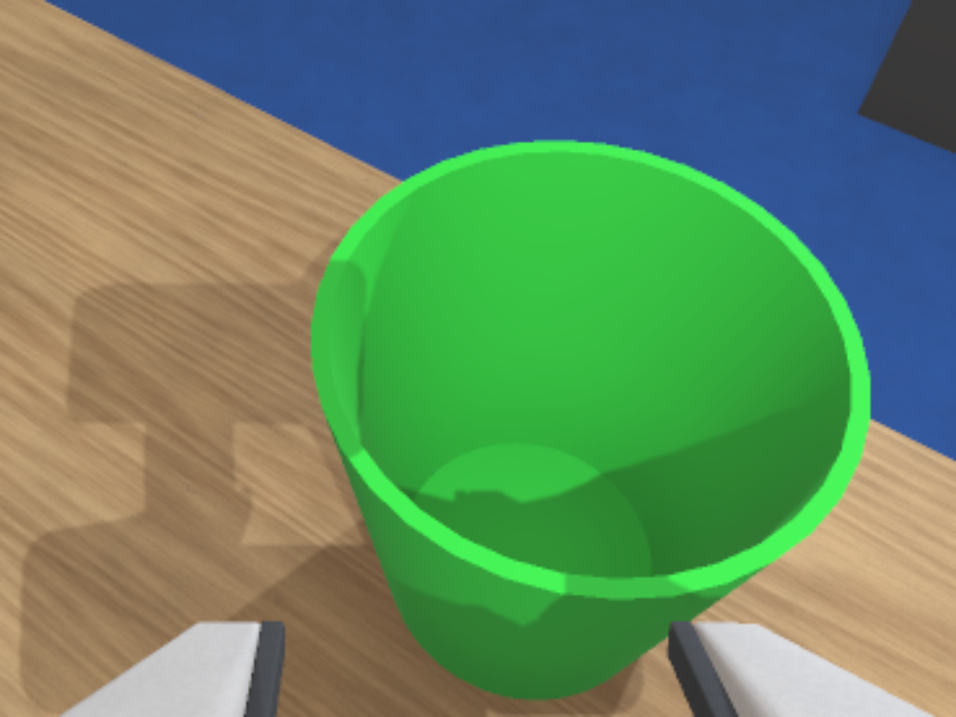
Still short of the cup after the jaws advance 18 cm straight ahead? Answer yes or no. No
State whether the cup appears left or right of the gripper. Right
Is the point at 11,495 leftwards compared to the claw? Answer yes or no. Yes
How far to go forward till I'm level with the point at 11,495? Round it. About 14 cm
